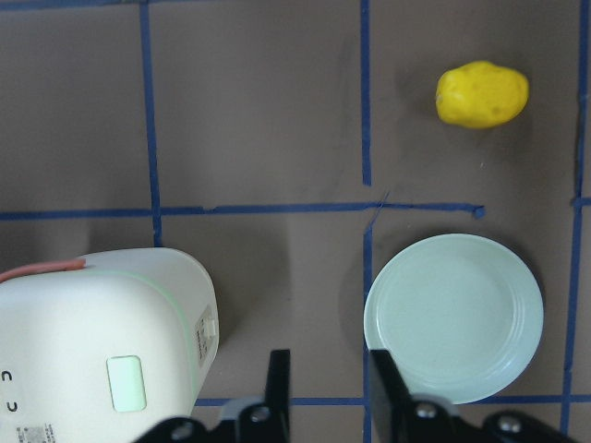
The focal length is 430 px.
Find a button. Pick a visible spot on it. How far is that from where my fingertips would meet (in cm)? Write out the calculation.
Where the fingertips would meet: pixel (329, 379), depth ≈ 16.0 cm
Button: pixel (126, 378), depth ≈ 32.5 cm
Forward = object depth − fingertip depth = 32.5 − 16.0 = 16.5 cm
Right of the fingertips ≈ -14.5 cm
Down from the fingertips ≈ 6.3 cm
Straight-line distance = √(forward² + right² + down²) = √(16.5² + (-14.5)² + 6.3²) = 22.9 cm
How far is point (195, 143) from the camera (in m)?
0.48
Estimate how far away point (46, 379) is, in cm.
32.7
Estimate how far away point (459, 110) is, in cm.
42.9
